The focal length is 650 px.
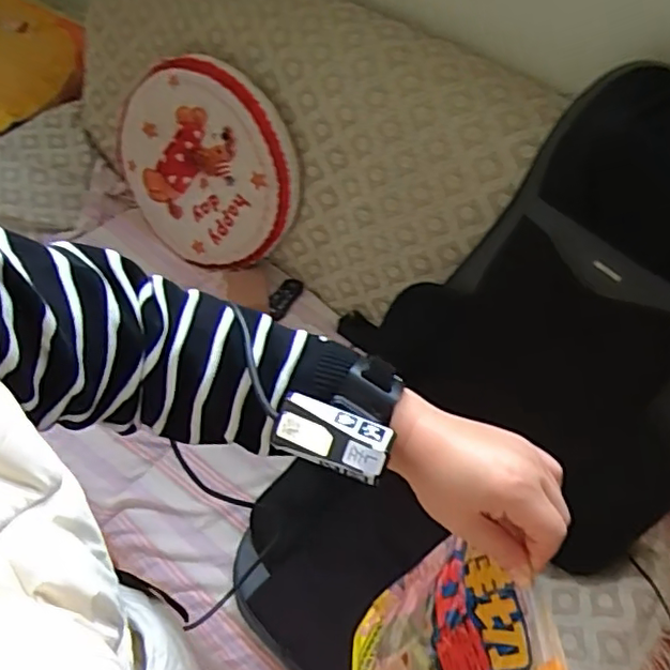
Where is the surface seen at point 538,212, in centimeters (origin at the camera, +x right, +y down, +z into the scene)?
(26.6, -16.0, 84.3)

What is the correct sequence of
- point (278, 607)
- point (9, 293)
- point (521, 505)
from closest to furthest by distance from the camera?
1. point (9, 293)
2. point (521, 505)
3. point (278, 607)

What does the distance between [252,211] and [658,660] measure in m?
0.917

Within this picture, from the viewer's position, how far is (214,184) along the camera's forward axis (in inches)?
45.85

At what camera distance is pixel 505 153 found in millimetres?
939

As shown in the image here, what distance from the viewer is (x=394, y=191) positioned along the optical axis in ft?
3.376

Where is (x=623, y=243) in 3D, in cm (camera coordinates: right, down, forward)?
(34.7, -11.0, 77.8)

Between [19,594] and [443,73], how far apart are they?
93.8cm

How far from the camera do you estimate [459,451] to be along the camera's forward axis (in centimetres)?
39.8

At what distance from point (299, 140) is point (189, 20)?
0.921 ft

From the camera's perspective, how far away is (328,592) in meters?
0.914

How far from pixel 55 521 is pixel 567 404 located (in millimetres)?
731

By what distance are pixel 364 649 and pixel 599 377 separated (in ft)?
1.494

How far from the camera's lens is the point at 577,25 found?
0.866 meters

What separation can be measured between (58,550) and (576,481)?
0.752 m

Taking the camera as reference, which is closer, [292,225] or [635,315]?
[635,315]

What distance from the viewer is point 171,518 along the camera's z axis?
3.297ft

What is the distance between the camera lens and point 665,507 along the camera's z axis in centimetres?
82.4

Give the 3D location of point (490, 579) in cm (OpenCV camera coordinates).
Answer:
(10.3, 16.1, 42.6)

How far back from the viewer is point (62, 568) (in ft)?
0.858

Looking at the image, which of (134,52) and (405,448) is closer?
(405,448)

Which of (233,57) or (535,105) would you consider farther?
(233,57)

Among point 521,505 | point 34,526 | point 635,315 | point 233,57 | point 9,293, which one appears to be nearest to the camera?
point 34,526
